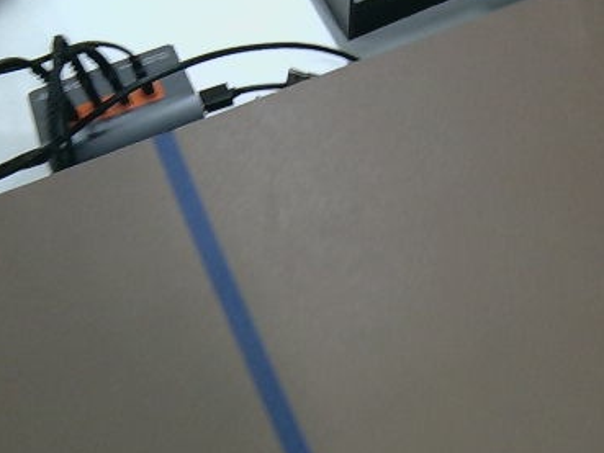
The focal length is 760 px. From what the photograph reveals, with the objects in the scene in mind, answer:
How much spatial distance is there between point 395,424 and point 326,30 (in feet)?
0.89

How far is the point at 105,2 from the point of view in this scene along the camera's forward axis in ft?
1.64

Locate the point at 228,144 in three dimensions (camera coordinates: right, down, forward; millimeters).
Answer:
(-34, -38, 356)

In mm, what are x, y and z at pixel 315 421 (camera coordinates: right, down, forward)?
(5, 81, 308)

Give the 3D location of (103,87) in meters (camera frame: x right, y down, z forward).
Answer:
(-0.108, -0.076, 0.426)

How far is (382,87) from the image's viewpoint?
0.36 metres

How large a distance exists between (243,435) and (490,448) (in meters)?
0.10

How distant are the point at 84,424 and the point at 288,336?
9.2cm

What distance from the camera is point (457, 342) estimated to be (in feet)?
1.04

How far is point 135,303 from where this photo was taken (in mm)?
330

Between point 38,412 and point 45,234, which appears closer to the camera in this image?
point 38,412

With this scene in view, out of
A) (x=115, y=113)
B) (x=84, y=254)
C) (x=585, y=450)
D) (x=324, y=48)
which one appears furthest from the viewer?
(x=324, y=48)

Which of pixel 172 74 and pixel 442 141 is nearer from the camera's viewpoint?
pixel 442 141

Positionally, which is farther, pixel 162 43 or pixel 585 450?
pixel 162 43

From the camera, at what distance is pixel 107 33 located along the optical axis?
0.49 m

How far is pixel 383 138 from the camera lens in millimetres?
355

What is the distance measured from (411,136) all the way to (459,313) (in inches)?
3.43

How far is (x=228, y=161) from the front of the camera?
0.35 meters

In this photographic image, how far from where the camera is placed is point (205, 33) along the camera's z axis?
0.49 metres

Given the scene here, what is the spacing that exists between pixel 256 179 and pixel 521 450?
0.17 m

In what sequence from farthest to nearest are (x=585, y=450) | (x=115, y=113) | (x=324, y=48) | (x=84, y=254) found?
(x=324, y=48), (x=115, y=113), (x=84, y=254), (x=585, y=450)

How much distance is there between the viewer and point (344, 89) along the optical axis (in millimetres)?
365

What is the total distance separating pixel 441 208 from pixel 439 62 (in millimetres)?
76
